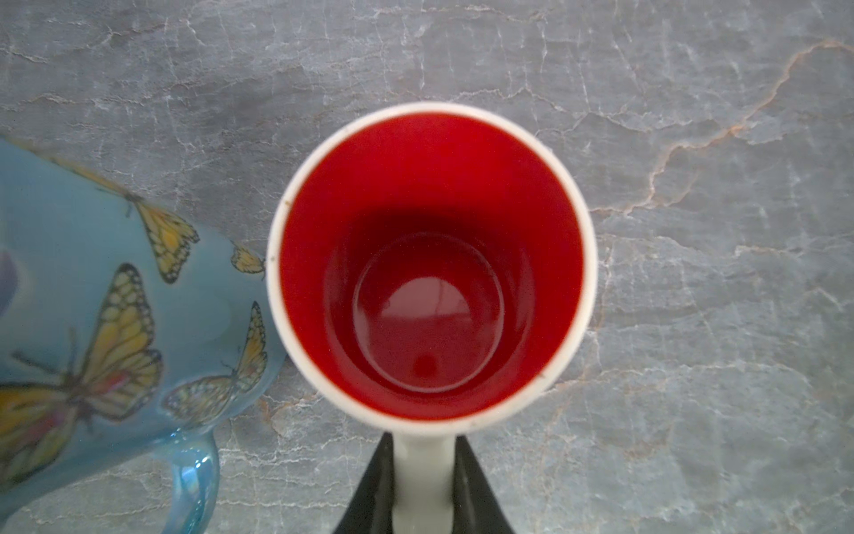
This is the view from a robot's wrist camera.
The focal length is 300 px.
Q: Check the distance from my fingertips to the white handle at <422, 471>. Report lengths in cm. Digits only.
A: 1.5
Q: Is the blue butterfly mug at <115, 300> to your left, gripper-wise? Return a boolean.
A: true
